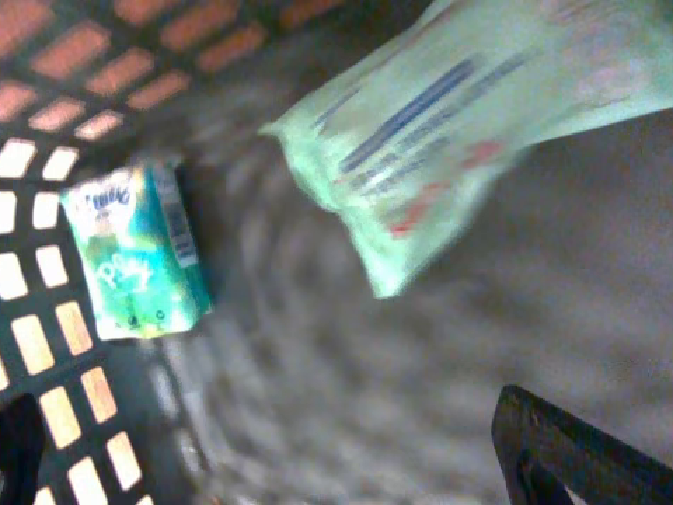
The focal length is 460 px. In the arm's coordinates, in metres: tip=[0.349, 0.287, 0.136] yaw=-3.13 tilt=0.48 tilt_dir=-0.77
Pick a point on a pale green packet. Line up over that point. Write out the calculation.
Pale green packet: pixel (122, 208)
Going straight down, the gripper lands at: (356, 304)
Error right in the image ≈ -0.096 m
Error up in the image ≈ 0.039 m
Image right, in the arm's axes = (cos(yaw), sin(yaw)) = (cos(-3.13), sin(-3.13)) = (-1.000, -0.012)
Image up, in the arm's axes = (-sin(yaw), cos(yaw)) = (0.012, -1.000)
Move = error right * image right + error up * image up = -0.096 * (-1.000, -0.012) + 0.039 * (0.012, -1.000) = (0.096, -0.038) m
New position = tip + move = (0.349, 0.287) + (0.096, -0.038) = (0.445, 0.249) m
Distance to move = sqrt(0.096^2 + (-0.038)^2) = 0.103 m
Lined up already (within 0.02 m)? 0.103 >= 0.02, so no
